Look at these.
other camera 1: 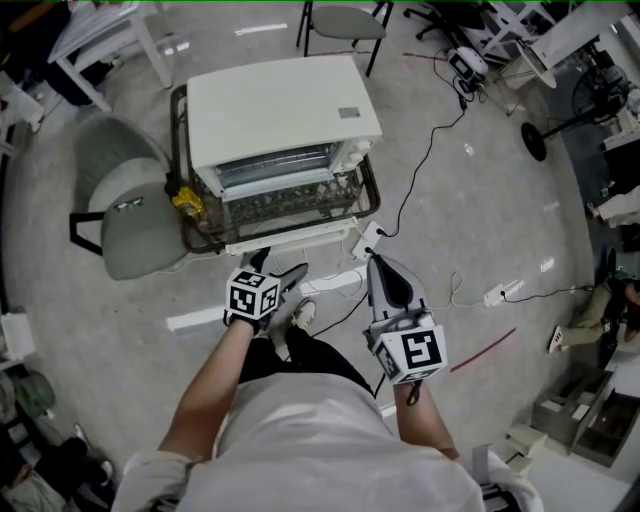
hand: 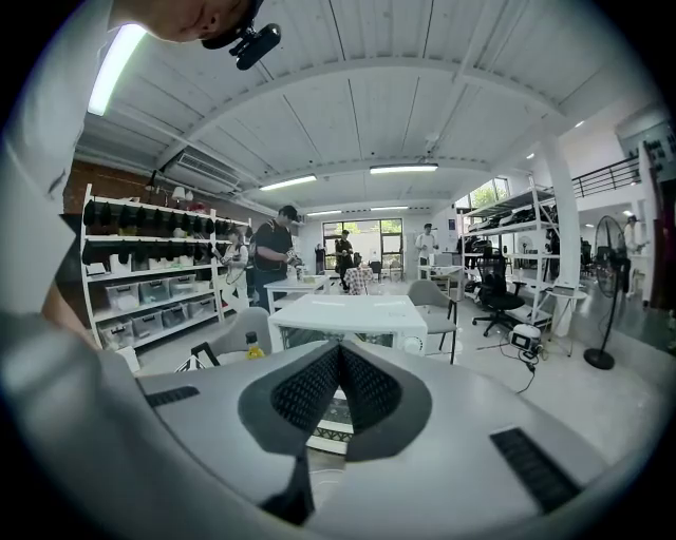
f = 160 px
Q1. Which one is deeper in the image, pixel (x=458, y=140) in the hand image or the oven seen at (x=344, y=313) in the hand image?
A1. Pixel (x=458, y=140) in the hand image is more distant.

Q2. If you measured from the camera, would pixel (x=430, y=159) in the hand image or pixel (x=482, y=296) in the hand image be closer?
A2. Pixel (x=482, y=296) in the hand image is closer.

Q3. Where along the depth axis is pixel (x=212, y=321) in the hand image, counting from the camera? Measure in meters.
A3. Depth: 2.3 m.

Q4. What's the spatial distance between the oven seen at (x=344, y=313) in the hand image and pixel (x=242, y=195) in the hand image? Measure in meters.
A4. Estimated: 4.2 m.

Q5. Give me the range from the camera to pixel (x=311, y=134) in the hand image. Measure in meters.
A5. About 1.9 m.

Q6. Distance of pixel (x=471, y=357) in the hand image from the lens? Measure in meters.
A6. Pixel (x=471, y=357) in the hand image sits about 1.2 m away.

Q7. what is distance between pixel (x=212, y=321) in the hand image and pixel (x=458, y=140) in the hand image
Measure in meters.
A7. Best guess: 5.2 m.

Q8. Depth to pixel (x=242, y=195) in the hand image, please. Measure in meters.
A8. It's roughly 3.3 m from the lens.

